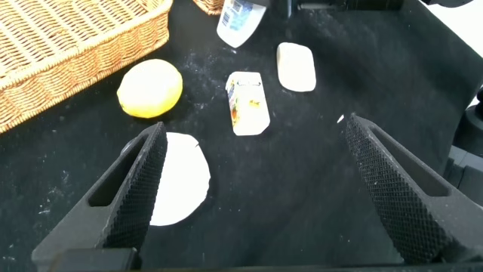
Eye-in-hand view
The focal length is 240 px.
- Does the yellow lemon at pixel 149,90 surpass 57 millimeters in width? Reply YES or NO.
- YES
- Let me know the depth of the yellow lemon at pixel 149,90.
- The depth is 280 millimeters.
